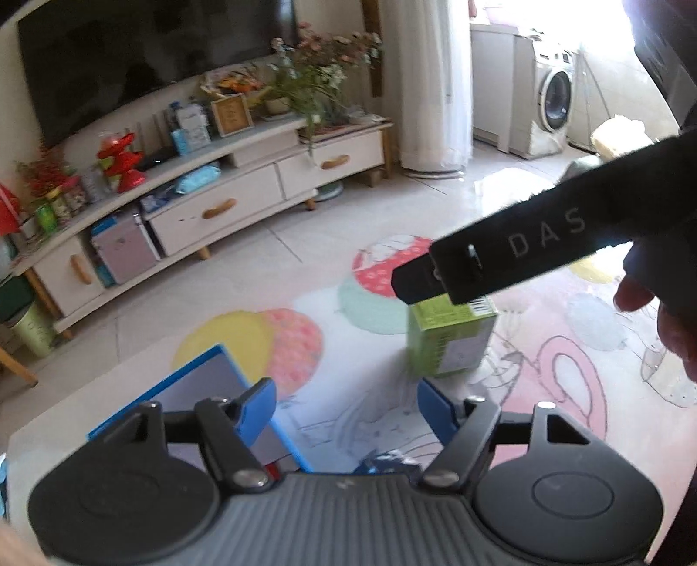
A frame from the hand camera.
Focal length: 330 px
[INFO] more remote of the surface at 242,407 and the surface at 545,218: the surface at 242,407
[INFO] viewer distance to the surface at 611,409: 25.3 cm
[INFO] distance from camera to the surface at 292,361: 35.8 cm
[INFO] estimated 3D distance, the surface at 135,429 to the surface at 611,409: 39.9 cm
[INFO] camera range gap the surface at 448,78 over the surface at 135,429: 108.6 cm
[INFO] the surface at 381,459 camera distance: 21.6 cm
